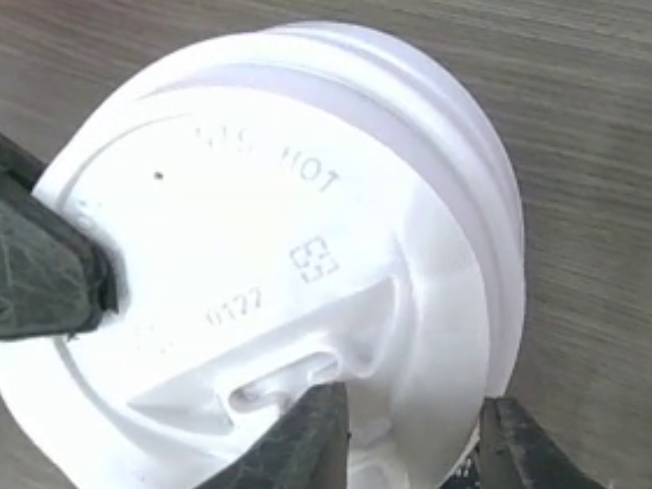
I'd like the distance from the camera to point (x=529, y=362). Report lengths in centimeters. Roughly is fine. Digits only.

33

Depth ordering question: point (x=15, y=369) in front of point (x=313, y=210) relative to the camera? (yes/no)

no

what depth is point (x=292, y=122) at
Report lengths in centimeters. Roughly is fine. Digits only.

13

How far do you reckon point (x=529, y=362) is from point (x=50, y=376) in centimeters? Roughly is fine. Digits only.

22

How far is point (x=50, y=376) from where the picture was taken in centimeters? Roughly is fine. Digits only.

15

What depth does the camera see point (x=217, y=171) at in centimeters? Roughly is fine. Digits only.

13

From this vantage point, how far off is point (x=64, y=159) in centimeters? Roughly is fine. Digits only.

14

